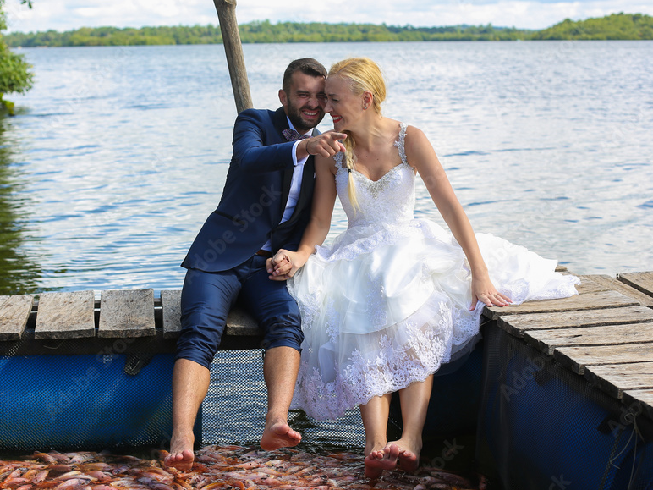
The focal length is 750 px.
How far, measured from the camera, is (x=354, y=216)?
3.99 metres

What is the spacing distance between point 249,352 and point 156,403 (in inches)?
21.4

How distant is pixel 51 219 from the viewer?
11.2 metres

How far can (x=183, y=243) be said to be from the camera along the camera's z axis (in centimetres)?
997

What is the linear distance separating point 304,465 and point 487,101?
28.0m

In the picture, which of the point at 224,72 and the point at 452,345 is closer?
the point at 452,345

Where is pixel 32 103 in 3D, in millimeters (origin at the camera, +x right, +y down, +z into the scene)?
(-13419, -6450, 33945)

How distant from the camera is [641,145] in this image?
1839 centimetres

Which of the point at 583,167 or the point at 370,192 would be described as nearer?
the point at 370,192

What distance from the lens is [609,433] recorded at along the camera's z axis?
2800 mm

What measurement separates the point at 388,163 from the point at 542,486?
5.65ft

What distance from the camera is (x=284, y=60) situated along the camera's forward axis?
71.9m

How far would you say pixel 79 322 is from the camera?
3616 mm

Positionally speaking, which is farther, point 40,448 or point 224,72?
point 224,72

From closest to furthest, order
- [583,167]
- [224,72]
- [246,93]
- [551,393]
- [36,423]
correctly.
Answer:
1. [551,393]
2. [36,423]
3. [246,93]
4. [583,167]
5. [224,72]

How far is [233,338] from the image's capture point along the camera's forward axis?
3.75 metres

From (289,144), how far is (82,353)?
145cm

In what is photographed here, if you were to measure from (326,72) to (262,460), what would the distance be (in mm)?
2004

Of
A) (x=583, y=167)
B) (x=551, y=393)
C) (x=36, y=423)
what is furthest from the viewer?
(x=583, y=167)

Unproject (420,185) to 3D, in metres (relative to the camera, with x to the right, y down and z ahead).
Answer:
(1.77, -1.11, 14.15)

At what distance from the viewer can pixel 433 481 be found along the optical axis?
3606mm

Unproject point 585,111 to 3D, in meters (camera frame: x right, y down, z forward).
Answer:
(8.90, -4.59, 25.96)

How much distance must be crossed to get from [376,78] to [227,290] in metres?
1.30
